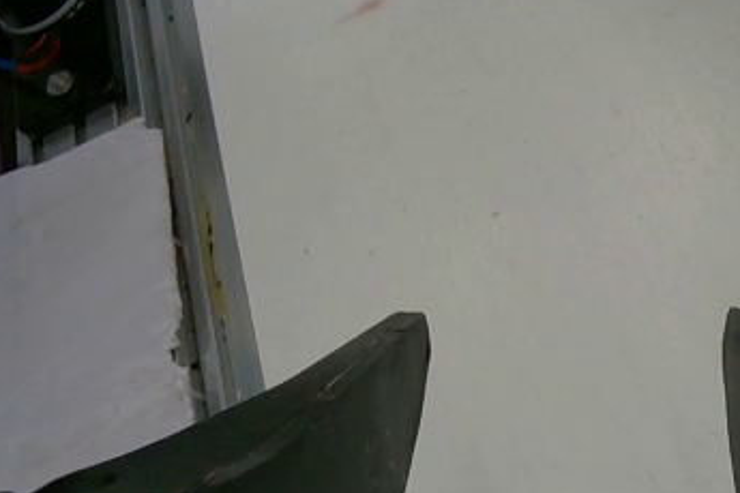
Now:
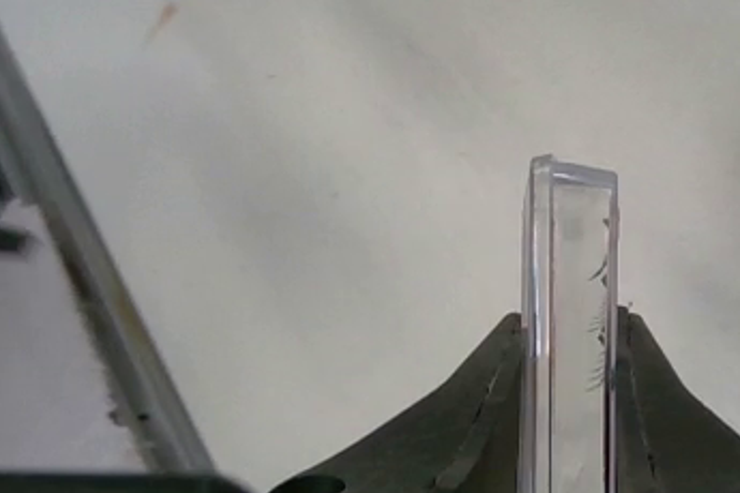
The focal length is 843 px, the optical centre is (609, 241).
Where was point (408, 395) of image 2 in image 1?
[516, 424]
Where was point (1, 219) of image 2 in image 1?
[116, 132]
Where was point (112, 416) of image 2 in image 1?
[172, 353]
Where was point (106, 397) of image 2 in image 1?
[172, 332]
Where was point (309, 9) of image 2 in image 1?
[519, 47]
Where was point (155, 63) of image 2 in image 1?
[341, 43]
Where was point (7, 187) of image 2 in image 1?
[135, 105]
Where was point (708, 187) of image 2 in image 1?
out of view
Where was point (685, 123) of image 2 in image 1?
out of view
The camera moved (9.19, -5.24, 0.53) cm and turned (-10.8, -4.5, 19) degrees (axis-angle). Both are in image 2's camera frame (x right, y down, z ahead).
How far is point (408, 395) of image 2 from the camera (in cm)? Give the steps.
Same point in image 1: (516, 424)
Lens distortion: small
Without the rotation = (516, 424) rotated by (10.8, 4.5, -19) degrees = (620, 274)
Shift in x = 620 − 408 = 212 px
Pixels from centre = 620 − 609 = 11 px
Depth = (focal length × move right − pixels from centre × move ahead) / shift = (843 × 9.19 − 11 × 0.53) / 212 = (7747.17 − 5.83) / 212 = 7741.34 / 212 = 36.5 cm
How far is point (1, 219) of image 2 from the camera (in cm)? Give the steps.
Same point in image 1: (116, 132)
Lens distortion: too large to triangulate
Depth by eye ≈ 50.5 cm
